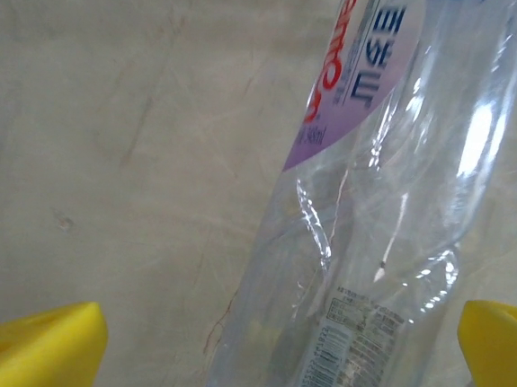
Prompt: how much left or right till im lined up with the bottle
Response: 1.9 centimetres to the right, approximately.

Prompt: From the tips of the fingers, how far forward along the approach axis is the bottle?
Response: Something like 0.8 centimetres.

